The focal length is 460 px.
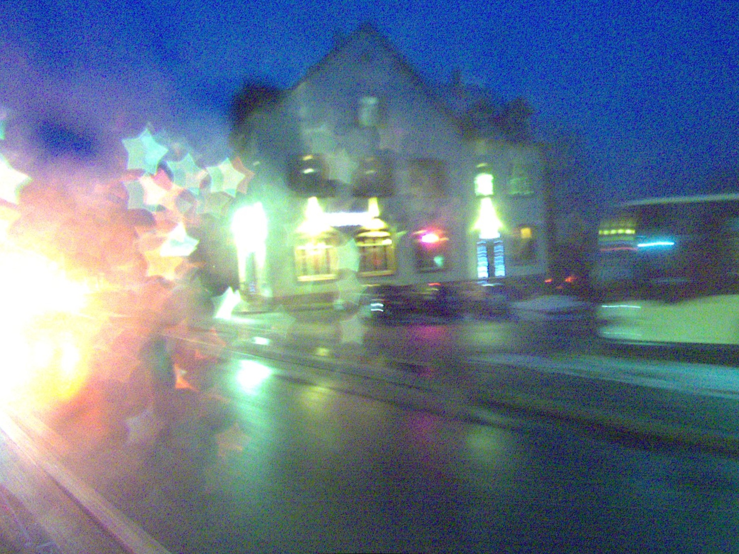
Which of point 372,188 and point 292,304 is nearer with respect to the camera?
point 292,304

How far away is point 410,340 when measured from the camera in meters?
10.5

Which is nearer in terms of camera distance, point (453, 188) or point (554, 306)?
point (554, 306)

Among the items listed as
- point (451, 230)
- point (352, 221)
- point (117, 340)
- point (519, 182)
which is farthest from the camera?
point (519, 182)

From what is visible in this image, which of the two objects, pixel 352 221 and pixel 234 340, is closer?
pixel 234 340

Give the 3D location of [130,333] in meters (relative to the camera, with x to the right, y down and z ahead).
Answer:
(-6.40, 1.47, 12.40)

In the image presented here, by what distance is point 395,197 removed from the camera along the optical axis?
85.3 ft

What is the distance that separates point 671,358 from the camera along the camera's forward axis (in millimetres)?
7242

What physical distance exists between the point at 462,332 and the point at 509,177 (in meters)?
20.0

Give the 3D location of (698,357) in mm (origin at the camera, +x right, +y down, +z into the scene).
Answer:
(5964, 1424, 8325)

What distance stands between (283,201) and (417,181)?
26.1 feet

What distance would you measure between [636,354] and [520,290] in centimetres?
1930

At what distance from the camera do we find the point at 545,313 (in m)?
21.1

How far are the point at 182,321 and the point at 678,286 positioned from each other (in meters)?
14.1

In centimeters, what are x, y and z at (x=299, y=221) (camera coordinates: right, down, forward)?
(-361, -280, 2388)

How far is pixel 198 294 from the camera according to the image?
30.8m

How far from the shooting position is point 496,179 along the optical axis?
1154 inches

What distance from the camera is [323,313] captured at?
21.2 metres

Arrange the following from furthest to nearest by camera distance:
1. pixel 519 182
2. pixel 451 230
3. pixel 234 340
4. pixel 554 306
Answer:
1. pixel 519 182
2. pixel 451 230
3. pixel 554 306
4. pixel 234 340

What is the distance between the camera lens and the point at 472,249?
28.5 m

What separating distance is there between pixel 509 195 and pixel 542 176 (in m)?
3.09

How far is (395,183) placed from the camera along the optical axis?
25976mm

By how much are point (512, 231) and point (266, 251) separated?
1574 centimetres
